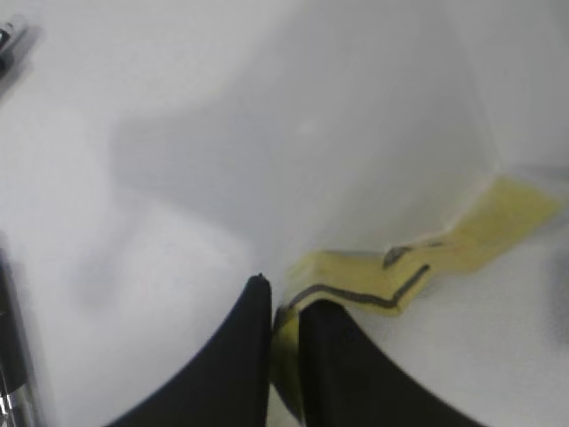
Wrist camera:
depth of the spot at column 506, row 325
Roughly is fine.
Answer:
About 13 centimeters
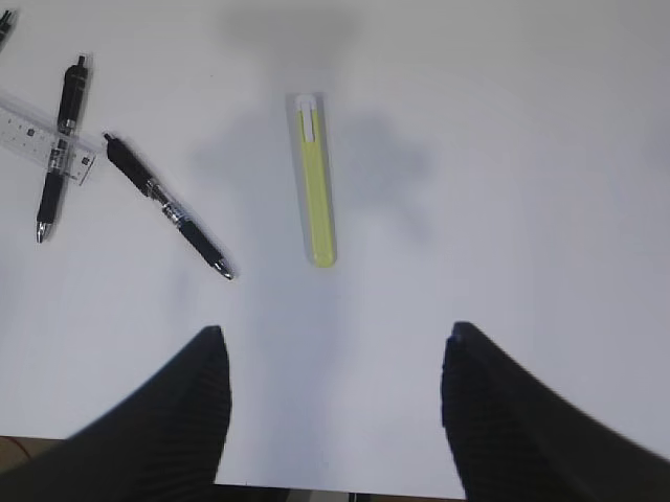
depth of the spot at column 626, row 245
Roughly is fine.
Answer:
About 36 centimeters
